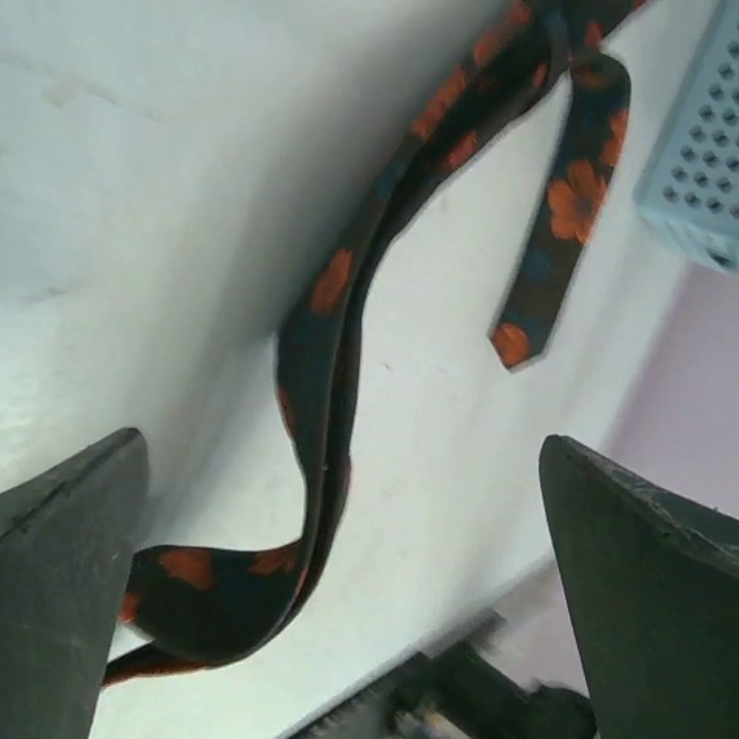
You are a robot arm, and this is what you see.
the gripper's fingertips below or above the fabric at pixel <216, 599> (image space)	above
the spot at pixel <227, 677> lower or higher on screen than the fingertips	lower
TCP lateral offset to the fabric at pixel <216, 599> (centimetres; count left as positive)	+4
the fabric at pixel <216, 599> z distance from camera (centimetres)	21
